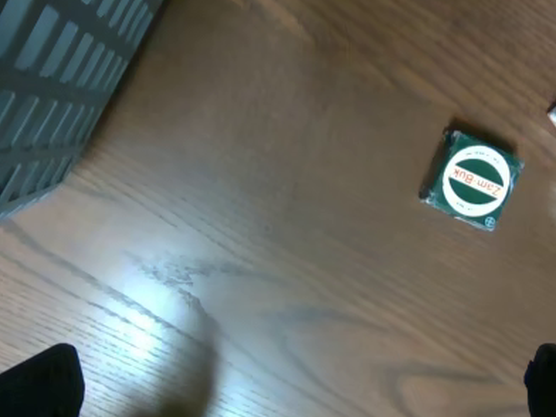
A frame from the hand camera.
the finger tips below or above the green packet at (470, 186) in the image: Below.
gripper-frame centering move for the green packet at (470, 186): Right 133 millimeters and down 71 millimeters.
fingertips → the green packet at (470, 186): 304 millimeters.
